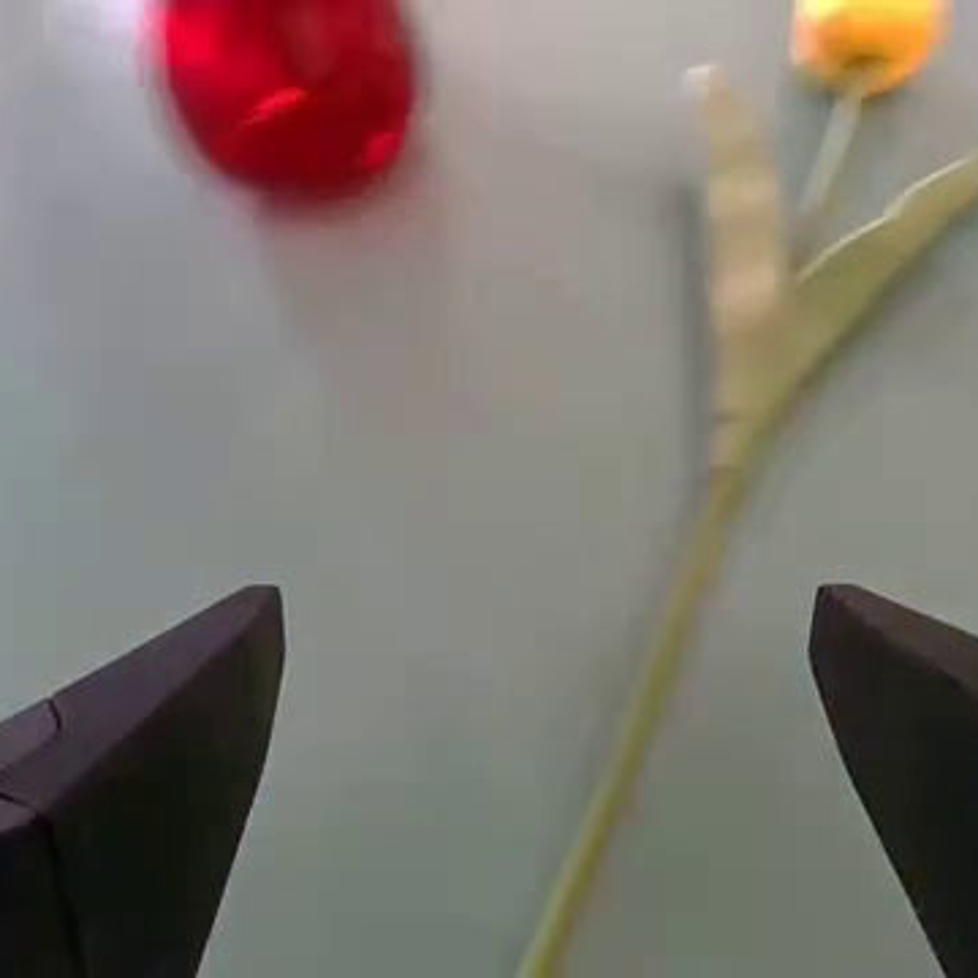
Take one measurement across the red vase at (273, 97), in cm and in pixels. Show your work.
Real size ≈ 6.1 cm
Edge pixels: (172, 97), (414, 97)
Size in the image = 414 - 172 = 242 px
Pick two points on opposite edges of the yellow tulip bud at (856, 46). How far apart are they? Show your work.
Real size ≈ 3.6 cm
Edge pixels: (791, 46), (935, 46)
Size in the image = 935 - 791 = 144 px
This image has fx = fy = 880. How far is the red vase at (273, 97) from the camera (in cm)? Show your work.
Distance = focal length · real size / size in the image = 880 · 6.1 / 242 = 22.2 cm
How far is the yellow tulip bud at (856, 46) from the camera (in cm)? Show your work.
Distance = focal length · real size / size in the image = 880 · 3.6 / 144 = 22.0 cm
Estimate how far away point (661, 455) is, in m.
0.209
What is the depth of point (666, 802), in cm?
18.0
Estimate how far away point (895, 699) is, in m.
0.089
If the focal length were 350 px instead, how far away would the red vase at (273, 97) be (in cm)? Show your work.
Distance = focal length · real size / size in the image = 350 · 6.1 / 242 = 8.8 cm
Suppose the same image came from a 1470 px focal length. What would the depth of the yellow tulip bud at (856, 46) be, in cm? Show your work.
Distance = focal length · real size / size in the image = 1470 · 3.6 / 144 = 36.8 cm
